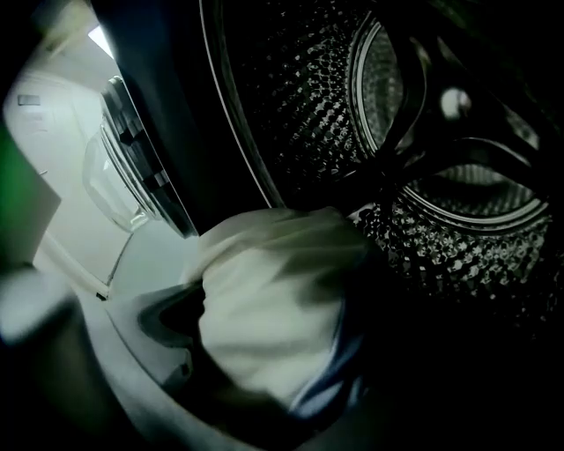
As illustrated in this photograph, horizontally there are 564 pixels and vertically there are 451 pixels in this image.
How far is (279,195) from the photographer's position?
0.151 m

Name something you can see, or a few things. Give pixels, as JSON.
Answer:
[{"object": "white cloth", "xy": [273, 308]}, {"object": "steel drum", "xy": [441, 175]}]

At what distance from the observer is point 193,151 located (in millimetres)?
103

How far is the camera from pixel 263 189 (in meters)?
0.142

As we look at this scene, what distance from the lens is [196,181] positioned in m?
0.117

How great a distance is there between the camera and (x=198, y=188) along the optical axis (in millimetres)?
120
